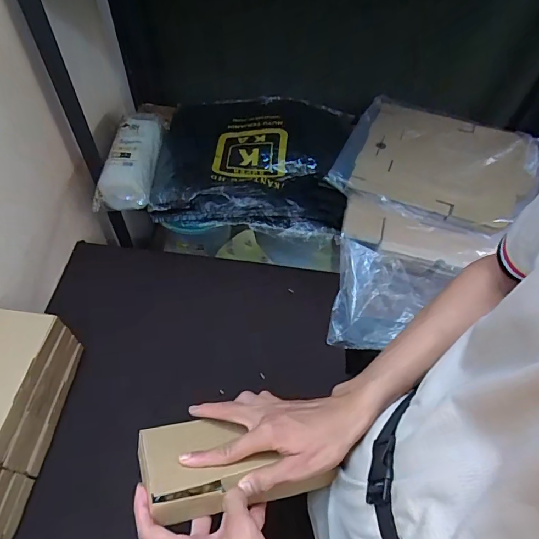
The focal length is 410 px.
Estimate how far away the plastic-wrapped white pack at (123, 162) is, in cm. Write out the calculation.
Endpoints: (140, 112), (118, 210)
Physical span ≈ 19.8 cm
Span in pixels = √((140 − 118)² + (210 − 112)²) = 100 px
Depth = focal length × physical span ÷ span in pixels = 410 × 19.8 ÷ 100 = 81.2 cm
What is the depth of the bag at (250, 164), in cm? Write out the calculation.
Endpoints: (150, 198), (346, 198)
Physical span ≈ 41.2 cm
Span in pixels = 346 − 150 = 196 px
Depth = focal length × physical span ÷ span in pixels = 410 × 41.2 ÷ 196 = 86.2 cm
